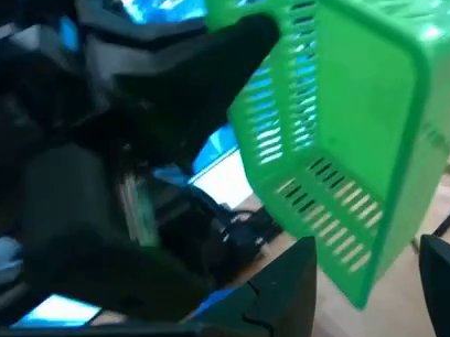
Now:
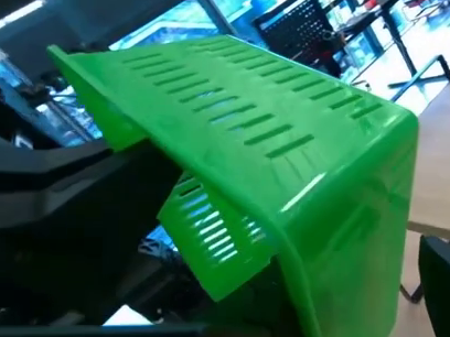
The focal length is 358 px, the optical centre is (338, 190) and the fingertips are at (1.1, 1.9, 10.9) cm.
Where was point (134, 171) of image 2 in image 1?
[233, 47]
